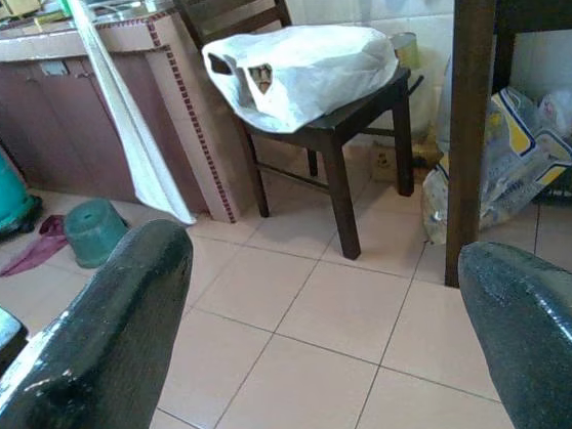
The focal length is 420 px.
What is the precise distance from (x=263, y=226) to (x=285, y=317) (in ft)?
1.278

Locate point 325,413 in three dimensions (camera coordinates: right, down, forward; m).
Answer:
(0.082, 0.414, 0.858)

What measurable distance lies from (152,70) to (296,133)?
473 millimetres

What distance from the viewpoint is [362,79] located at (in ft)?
3.339

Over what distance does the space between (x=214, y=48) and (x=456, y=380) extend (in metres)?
0.950

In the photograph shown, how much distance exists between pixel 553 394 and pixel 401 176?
51.70 inches

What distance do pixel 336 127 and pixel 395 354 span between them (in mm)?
530

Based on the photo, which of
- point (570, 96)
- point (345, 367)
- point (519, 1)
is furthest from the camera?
point (570, 96)

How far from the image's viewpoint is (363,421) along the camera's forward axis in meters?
0.829

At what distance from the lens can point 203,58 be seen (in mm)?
1149

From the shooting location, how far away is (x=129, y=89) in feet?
4.129

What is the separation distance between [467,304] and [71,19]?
1.680m

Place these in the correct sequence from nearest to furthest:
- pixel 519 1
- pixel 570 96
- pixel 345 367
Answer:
pixel 519 1
pixel 345 367
pixel 570 96

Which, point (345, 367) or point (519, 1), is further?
point (345, 367)

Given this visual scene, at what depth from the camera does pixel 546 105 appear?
3.549 feet

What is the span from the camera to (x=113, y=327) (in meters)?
0.064

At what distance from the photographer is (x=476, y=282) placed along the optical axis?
0.288 ft

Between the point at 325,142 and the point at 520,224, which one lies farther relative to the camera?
the point at 520,224

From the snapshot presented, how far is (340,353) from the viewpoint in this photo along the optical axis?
951 mm

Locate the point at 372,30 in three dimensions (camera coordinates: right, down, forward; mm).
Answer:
(217, -462, 1047)

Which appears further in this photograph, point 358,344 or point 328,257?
point 328,257

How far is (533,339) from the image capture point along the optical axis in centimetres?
7.0

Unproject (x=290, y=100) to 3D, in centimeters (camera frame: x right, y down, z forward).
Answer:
(1.1, -26.2, 96.8)
